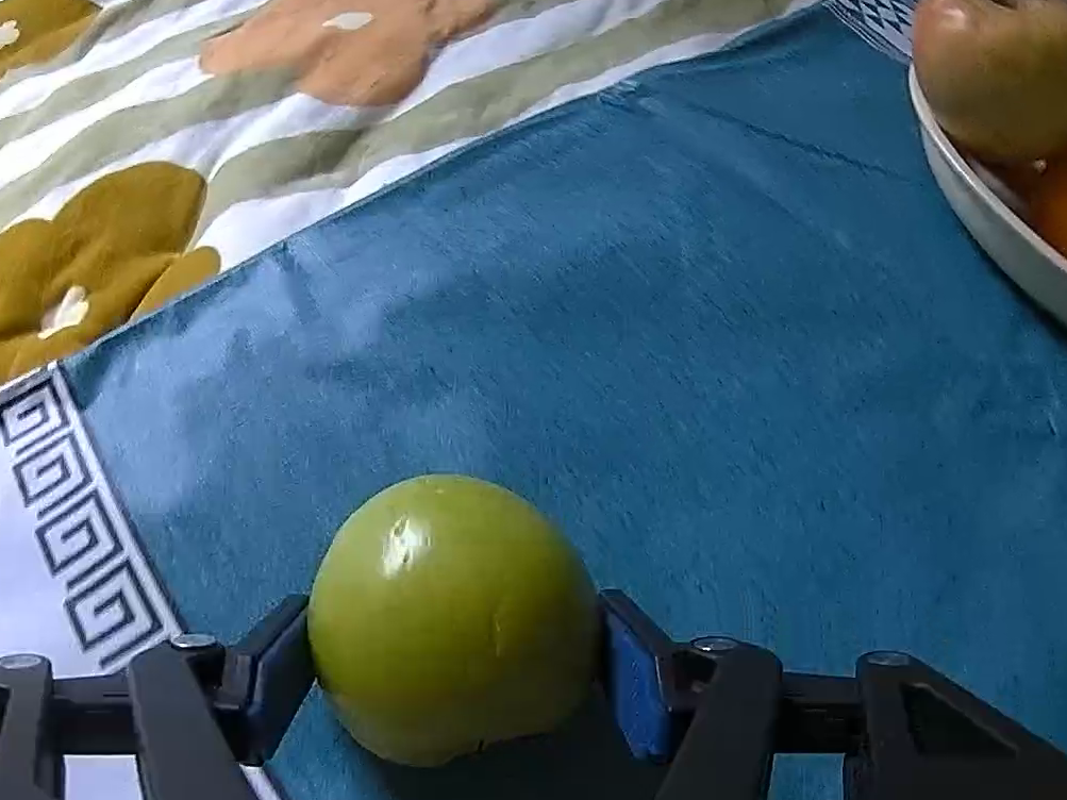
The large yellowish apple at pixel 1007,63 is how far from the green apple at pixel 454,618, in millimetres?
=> approximately 236 mm
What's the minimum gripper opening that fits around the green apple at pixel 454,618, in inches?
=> approximately 1.9 in
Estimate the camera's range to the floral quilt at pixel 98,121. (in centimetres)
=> approximately 64.1 cm
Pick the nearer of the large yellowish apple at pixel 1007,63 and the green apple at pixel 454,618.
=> the green apple
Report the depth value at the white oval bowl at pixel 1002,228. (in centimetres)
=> approximately 20.8 cm
